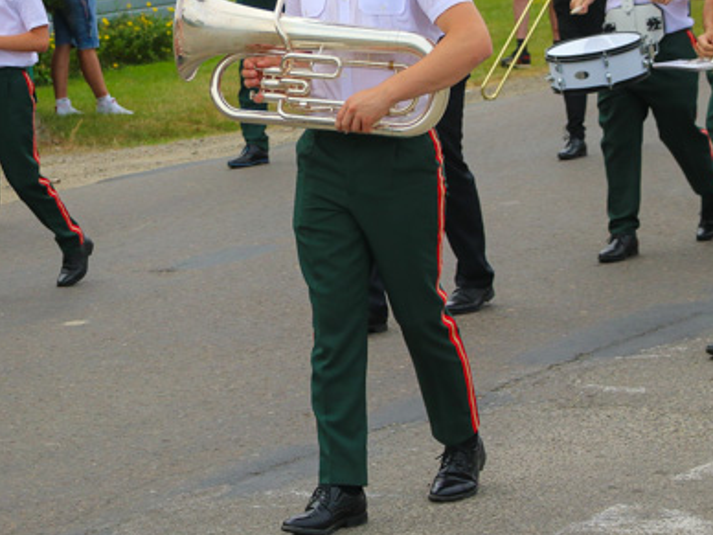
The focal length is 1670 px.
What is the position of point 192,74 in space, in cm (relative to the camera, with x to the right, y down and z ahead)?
(-56, -65, 562)

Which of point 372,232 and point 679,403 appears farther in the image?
point 679,403

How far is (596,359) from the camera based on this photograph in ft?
23.0

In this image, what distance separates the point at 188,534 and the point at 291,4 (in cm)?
170

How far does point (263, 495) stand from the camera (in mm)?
5505

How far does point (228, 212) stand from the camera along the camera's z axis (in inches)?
412

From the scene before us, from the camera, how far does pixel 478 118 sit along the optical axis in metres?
14.0

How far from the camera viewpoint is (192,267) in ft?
29.7

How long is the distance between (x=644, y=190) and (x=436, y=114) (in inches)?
233

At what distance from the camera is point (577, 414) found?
20.5ft

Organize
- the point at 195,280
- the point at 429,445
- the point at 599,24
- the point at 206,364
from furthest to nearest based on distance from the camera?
the point at 599,24, the point at 195,280, the point at 206,364, the point at 429,445

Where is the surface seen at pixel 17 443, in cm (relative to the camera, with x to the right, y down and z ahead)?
(-126, 66, 622)

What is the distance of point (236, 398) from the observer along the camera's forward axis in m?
6.67

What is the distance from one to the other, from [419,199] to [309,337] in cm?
250

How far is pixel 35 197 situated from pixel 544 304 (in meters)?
2.66

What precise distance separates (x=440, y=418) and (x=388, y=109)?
104 centimetres

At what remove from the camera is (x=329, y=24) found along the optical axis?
5.10m

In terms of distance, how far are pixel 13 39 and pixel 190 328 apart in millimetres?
1819

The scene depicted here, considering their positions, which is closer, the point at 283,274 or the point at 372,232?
the point at 372,232

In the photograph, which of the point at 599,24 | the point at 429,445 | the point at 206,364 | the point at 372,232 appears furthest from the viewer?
the point at 599,24

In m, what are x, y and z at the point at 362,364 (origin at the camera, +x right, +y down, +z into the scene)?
(0.02, 0.29, 5.11)

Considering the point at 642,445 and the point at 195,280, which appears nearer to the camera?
the point at 642,445

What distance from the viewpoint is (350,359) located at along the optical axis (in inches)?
200
